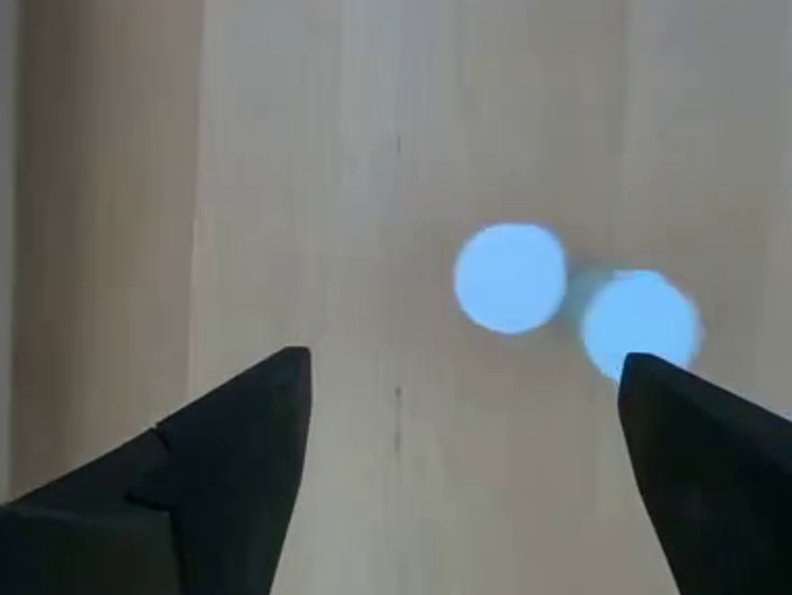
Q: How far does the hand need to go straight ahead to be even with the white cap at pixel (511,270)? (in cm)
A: 5
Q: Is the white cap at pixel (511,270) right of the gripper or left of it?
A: right
